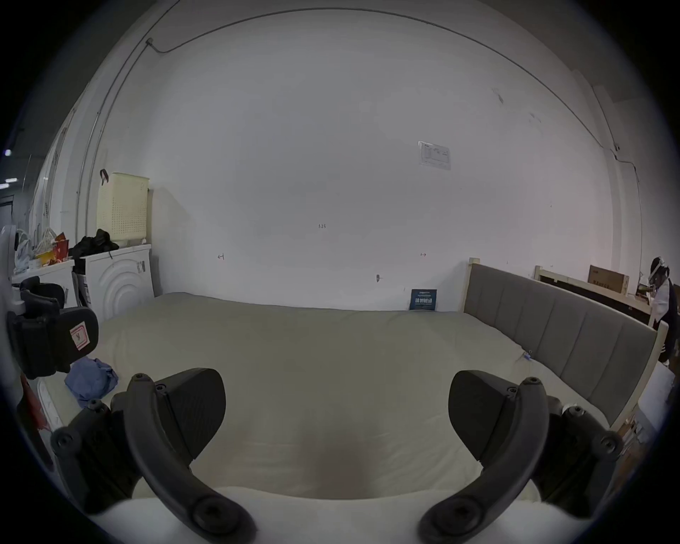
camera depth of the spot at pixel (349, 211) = 1093 millimetres.
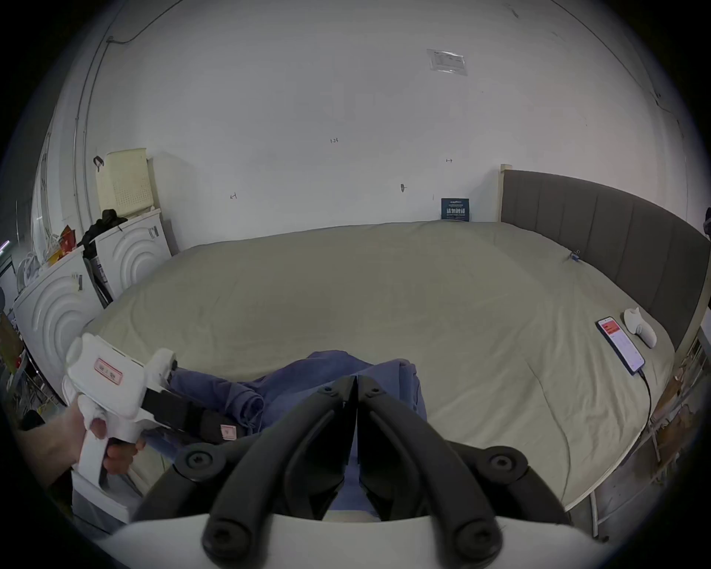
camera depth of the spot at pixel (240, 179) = 1003 millimetres.
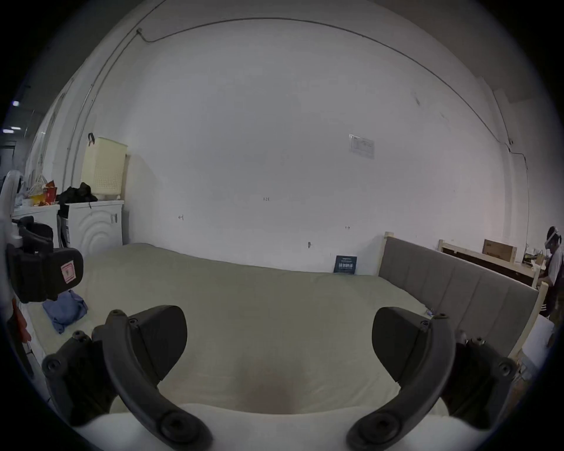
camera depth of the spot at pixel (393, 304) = 651 millimetres.
